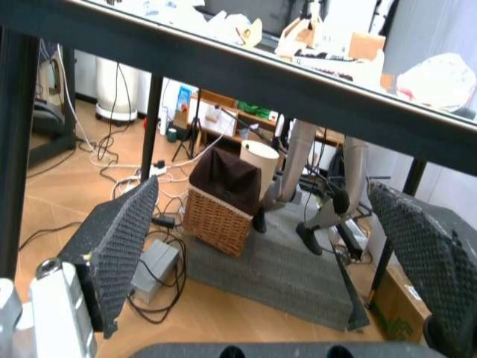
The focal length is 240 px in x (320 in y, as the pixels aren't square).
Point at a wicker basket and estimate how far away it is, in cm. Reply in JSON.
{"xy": [218, 223], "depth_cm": 110.0}
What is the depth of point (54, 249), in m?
1.048
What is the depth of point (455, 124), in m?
0.279
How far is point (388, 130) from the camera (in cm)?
29.3
